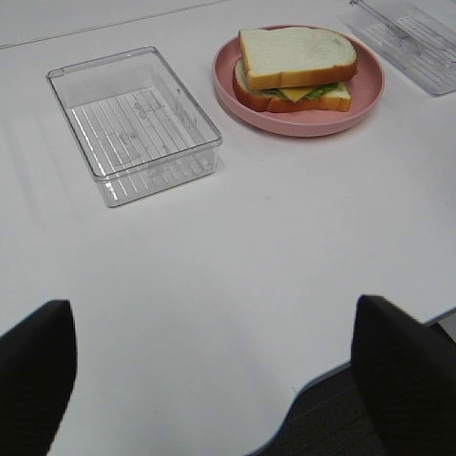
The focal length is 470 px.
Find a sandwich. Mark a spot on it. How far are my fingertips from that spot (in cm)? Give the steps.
Where the fingertips would meet: at (212, 330), depth ≈ 12.1 cm
Sandwich: at (292, 68), depth ≈ 53.4 cm
Ahead = object depth - fingertip depth = 53.4 - 12.1 = 41.3 cm
Right of the fingertips ≈ 9.0 cm
Down from the fingertips ≈ -18.9 cm
Distance = √(ahead² + right² + down²) = √(41.3² + 9.0² + (-18.9)²) = 46.3 cm
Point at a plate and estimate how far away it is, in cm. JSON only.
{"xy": [365, 87], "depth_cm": 58.2}
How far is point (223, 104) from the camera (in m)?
0.581
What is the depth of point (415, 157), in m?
0.525
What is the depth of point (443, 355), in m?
0.088
